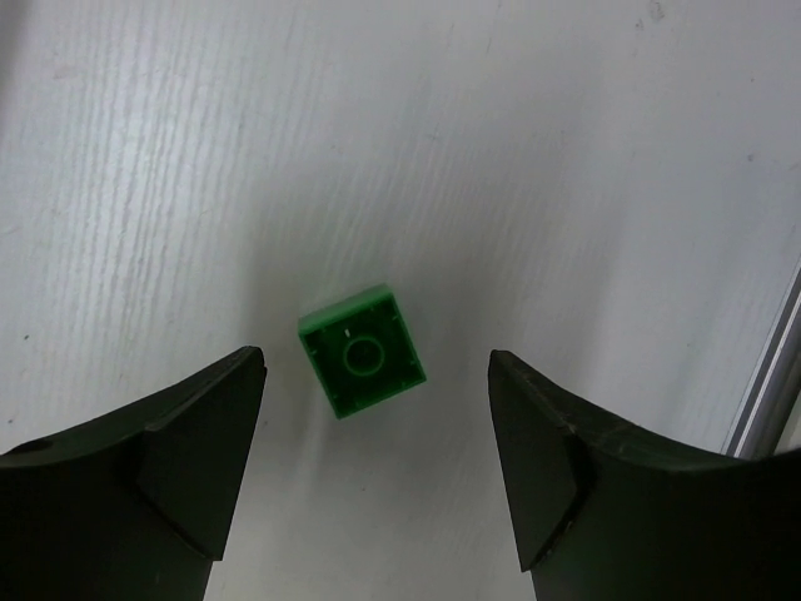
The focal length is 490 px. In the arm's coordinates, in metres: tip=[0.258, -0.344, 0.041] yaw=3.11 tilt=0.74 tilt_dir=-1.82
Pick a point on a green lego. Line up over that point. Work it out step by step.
Green lego: at (357, 343)
Going straight down, the gripper lands at: (370, 354)
Gap right in the image ~ -0.004 m
Gap up in the image ~ 0.004 m
Image right, in the arm's axes = (cos(yaw), sin(yaw)) = (cos(3.11), sin(3.11)) = (-1.000, 0.032)
Image up, in the arm's axes = (-sin(yaw), cos(yaw)) = (-0.032, -1.000)
Move = gap right * image right + gap up * image up = -0.004 * (-1.000, 0.032) + 0.004 * (-0.032, -1.000) = (0.004, -0.004) m
Goal = tip + move = (0.258, -0.344) + (0.004, -0.004) = (0.262, -0.348) m
Length of the move = sqrt(0.004**2 + (-0.004)**2) = 0.006 m
Lined up before moving (within 0.02 m)? 0.006 < 0.02, so yes
